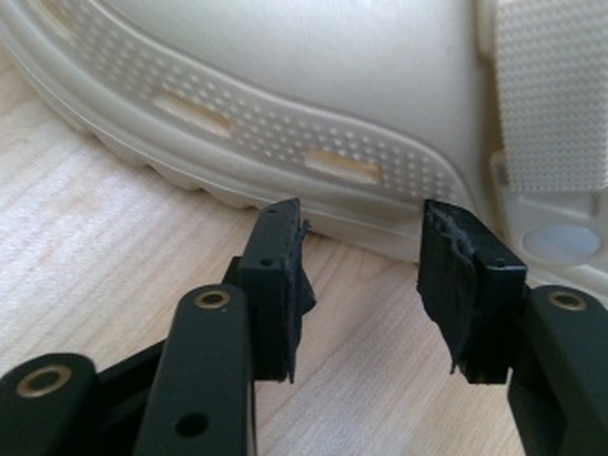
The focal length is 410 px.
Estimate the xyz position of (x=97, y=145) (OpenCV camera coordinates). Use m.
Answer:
(-0.059, -0.024, 0.121)

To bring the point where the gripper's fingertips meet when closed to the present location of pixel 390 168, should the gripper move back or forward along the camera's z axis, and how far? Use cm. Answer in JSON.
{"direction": "back", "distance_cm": 2.1}

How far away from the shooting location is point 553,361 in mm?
59

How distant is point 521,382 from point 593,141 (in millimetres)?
46

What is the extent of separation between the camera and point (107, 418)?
62 millimetres

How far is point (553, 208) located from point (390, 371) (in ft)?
0.245

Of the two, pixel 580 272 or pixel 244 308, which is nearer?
pixel 244 308

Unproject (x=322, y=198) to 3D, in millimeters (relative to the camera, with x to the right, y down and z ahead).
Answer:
(5, -7, 102)

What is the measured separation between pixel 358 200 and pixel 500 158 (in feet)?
0.109

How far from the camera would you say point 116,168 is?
0.121 m

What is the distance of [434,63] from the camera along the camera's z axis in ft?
0.297

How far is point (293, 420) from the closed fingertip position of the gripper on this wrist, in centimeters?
5.4

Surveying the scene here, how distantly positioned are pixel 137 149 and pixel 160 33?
3.3 cm

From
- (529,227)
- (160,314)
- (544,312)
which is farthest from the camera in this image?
(160,314)

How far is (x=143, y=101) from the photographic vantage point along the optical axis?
0.354ft

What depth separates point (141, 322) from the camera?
11.7 centimetres

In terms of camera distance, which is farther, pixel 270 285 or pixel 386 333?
pixel 386 333

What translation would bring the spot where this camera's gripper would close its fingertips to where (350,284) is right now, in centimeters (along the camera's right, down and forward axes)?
(0.1, 1.1, 2.3)

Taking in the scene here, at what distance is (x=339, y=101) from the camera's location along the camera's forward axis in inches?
3.79

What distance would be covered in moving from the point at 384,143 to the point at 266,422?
86 millimetres

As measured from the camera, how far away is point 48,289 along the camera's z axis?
0.112 metres

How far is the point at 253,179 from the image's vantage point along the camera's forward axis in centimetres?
10.0

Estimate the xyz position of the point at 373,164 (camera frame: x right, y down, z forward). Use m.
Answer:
(0.016, -0.015, 0.096)

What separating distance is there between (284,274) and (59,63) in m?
0.084

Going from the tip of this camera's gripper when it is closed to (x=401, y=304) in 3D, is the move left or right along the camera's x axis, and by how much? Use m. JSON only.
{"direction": "right", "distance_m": 0.019}

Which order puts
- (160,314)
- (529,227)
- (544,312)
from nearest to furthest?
(544,312), (529,227), (160,314)

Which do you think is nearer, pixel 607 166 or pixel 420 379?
pixel 607 166
